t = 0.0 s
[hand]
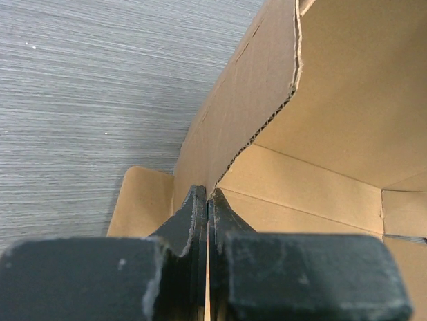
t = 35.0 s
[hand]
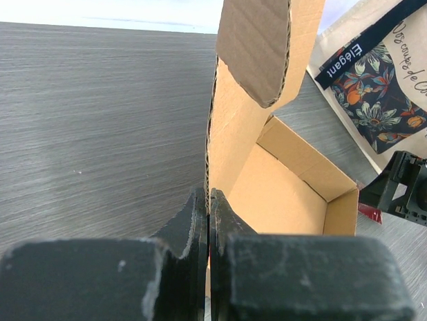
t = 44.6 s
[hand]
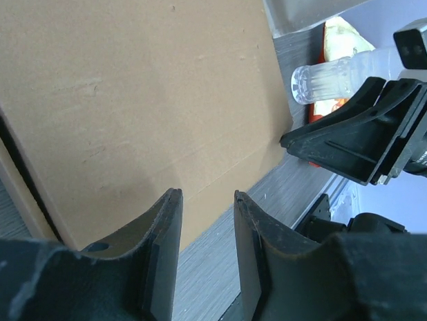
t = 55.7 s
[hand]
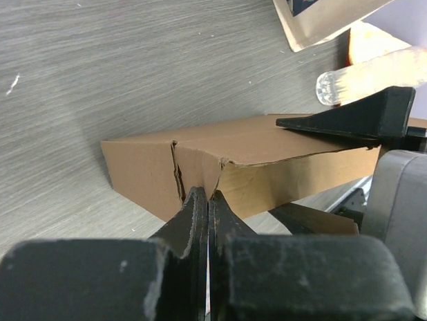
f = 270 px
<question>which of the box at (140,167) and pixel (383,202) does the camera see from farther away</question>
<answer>The box at (140,167)</answer>
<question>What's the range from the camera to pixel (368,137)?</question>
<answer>~5.6 inches</answer>
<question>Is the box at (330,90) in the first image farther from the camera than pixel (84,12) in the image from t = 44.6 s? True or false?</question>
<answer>True</answer>
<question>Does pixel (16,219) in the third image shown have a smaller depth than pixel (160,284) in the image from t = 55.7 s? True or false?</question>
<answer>False</answer>
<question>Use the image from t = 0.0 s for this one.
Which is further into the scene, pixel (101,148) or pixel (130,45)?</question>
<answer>Pixel (130,45)</answer>
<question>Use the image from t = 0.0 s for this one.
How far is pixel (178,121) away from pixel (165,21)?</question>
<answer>~5.0 inches</answer>
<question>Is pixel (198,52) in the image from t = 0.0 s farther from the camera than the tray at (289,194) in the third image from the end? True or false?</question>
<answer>False</answer>
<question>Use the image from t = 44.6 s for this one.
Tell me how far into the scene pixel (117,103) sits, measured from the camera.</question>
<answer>~6.3 inches</answer>
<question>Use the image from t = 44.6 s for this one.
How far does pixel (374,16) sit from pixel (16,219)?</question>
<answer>~27.2 inches</answer>
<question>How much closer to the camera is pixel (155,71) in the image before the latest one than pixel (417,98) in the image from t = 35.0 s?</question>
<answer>10.8 inches</answer>
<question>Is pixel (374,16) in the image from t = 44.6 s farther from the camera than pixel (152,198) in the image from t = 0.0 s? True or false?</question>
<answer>True</answer>
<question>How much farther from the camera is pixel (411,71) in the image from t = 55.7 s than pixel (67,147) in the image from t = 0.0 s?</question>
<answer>7.1 inches</answer>
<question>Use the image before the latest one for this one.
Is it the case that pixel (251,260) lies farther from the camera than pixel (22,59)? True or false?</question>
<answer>False</answer>
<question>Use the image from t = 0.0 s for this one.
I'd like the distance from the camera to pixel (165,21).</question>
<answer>~12.0 inches</answer>
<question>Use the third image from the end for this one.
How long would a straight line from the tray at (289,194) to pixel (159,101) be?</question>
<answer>~9.8 inches</answer>
